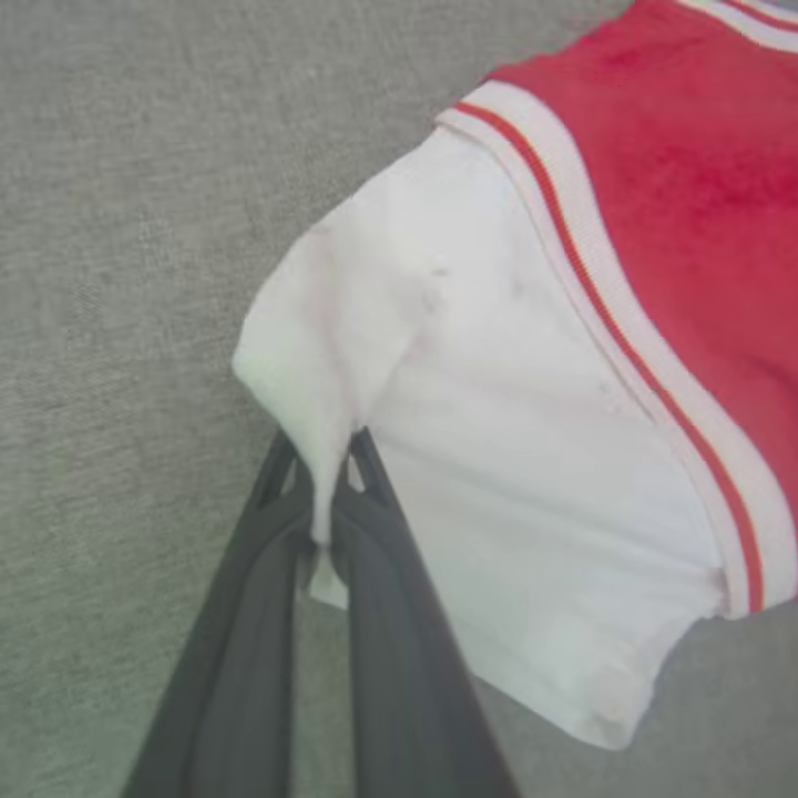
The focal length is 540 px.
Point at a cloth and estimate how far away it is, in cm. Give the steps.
Pixel: (418, 339)
Endpoints: (329, 215), (659, 670)
Size in the image = sqrt((659 - 329)^2 + (670 - 215)^2) = 562 px
Actual size: about 13.3 cm
Distance from the camera = focal length * actual size / size in the image = 540 * 13.3 / 562 = 12.8 cm
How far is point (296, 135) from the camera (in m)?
0.139
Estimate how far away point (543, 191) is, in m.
0.138
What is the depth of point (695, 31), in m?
0.159
